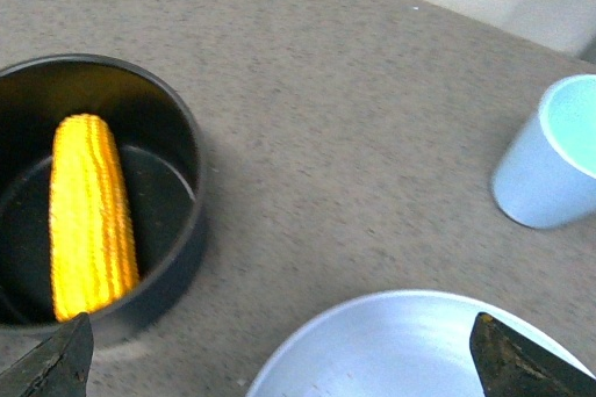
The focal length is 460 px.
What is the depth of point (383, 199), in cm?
33.9
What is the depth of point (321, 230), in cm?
33.0
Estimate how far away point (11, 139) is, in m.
0.321
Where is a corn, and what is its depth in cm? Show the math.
Location: (92, 247)
Edges: (50, 219), (128, 213)
Apparent size = sqrt((128 - 50)^2 + (219 - 213)^2) = 78 px
Physical size ≈ 4.9 cm
Distance = focal length * physical size / apparent size = 460 * 4.9 / 78 = 28.9 cm
